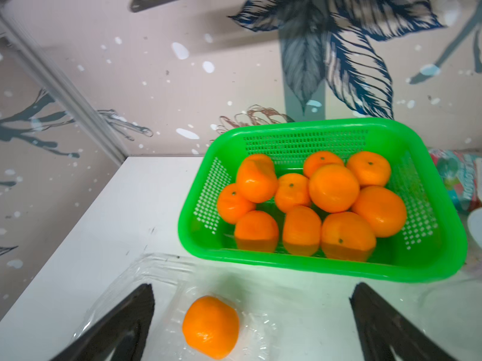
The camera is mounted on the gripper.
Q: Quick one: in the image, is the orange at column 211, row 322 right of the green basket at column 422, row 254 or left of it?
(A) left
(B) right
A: A
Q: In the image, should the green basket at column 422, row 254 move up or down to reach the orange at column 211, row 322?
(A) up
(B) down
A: B
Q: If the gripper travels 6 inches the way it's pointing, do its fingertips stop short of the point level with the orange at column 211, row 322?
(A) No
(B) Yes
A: A
